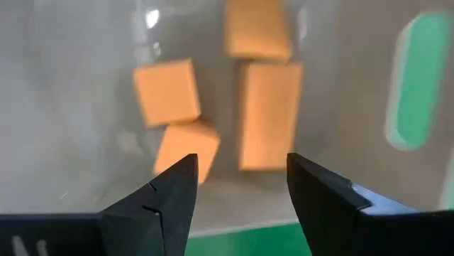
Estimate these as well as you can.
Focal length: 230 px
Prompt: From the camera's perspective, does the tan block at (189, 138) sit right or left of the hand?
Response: left

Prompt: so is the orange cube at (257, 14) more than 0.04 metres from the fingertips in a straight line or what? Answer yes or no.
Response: Yes.

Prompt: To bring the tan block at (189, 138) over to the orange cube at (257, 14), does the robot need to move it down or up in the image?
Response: up

